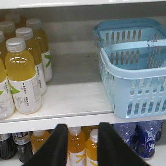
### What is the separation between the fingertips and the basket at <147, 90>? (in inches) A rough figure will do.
15

